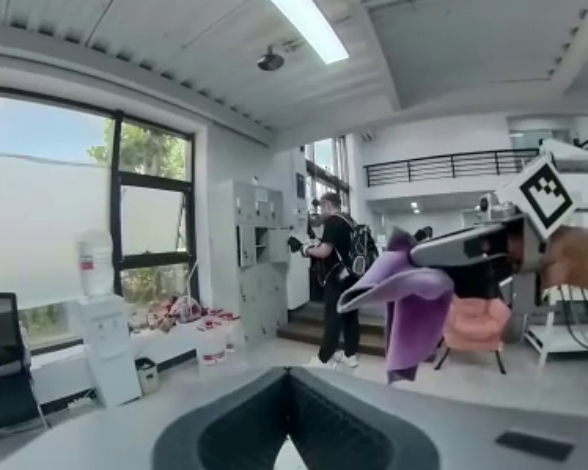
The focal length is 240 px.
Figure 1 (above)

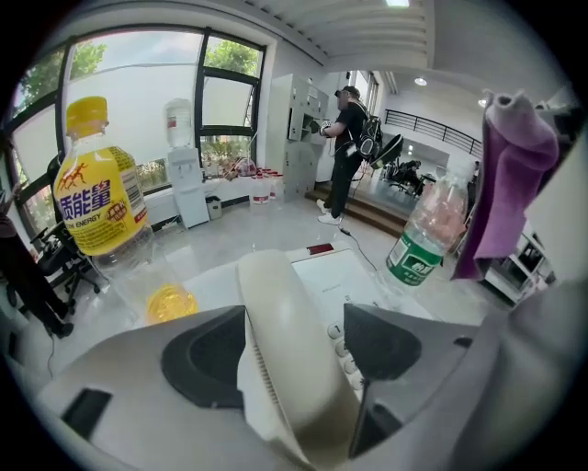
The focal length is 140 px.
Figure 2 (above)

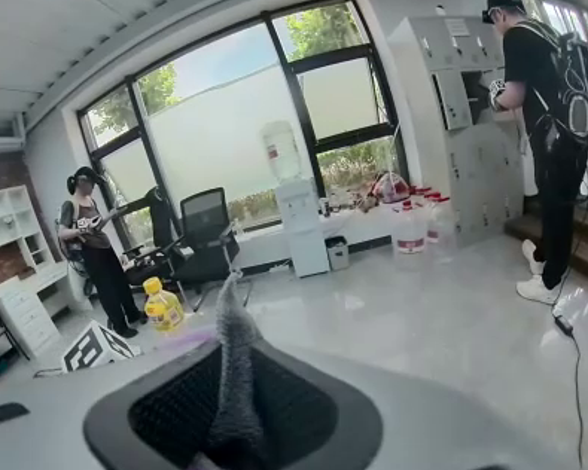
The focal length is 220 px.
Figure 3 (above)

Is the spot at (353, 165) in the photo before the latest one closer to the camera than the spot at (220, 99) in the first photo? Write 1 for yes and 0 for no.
1
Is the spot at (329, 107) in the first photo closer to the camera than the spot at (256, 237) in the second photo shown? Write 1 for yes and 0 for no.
0
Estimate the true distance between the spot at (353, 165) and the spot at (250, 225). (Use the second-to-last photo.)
1.40 metres
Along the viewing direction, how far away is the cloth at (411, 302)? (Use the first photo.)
0.24 metres
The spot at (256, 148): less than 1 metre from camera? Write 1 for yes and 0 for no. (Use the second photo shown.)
0
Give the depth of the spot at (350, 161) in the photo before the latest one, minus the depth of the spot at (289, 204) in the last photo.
-0.49 metres
